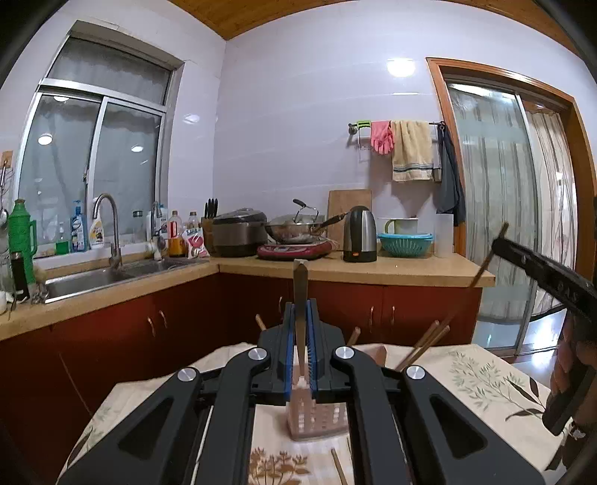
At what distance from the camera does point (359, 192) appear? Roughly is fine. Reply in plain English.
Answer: It's roughly 125 centimeters from the lens.
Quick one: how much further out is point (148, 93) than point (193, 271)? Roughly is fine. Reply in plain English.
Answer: Approximately 28 centimeters.
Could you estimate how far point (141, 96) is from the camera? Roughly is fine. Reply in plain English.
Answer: Somewhere near 110 centimeters.
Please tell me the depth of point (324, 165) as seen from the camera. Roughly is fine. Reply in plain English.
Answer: It's 134 centimeters away.
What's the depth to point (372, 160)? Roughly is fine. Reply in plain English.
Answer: About 122 centimeters from the camera.
